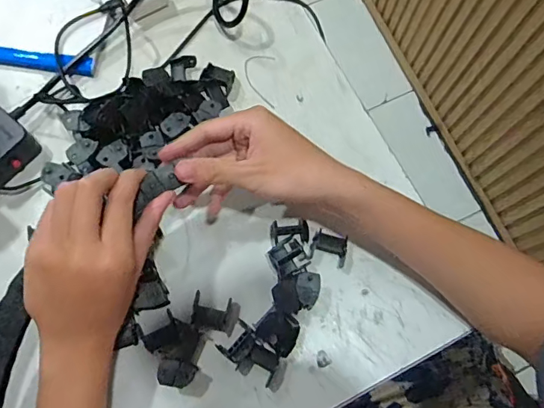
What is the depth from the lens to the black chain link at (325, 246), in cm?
42.9
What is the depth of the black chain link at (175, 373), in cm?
38.2
